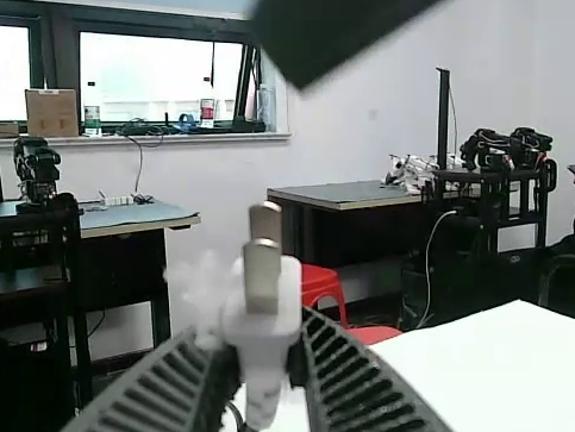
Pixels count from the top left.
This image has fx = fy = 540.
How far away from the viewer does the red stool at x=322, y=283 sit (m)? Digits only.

1.49

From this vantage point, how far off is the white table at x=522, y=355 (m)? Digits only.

0.51

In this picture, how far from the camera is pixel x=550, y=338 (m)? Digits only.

0.55

